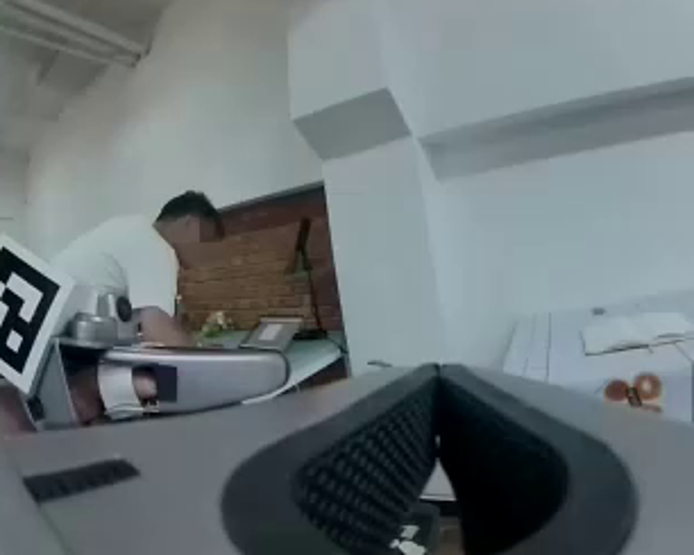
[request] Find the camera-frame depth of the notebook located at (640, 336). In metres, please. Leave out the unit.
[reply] 0.629
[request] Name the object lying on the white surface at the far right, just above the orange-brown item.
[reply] An open book
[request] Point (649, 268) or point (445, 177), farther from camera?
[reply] point (445, 177)
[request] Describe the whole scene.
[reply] A dark-haired person in a white top leans over a work area on the left, with a brick wall and a dark lamp behind. Dark gripper fingers fill the bottom foreground, and a black-and-white square marker shows at the left edge. On the right, an open book and an orange-brown item rest on a white surface beneath pale walls.
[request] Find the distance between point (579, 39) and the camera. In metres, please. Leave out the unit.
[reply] 0.761
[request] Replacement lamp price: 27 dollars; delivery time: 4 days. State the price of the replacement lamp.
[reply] 27 dollars
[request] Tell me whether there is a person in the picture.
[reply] Yes, there is.
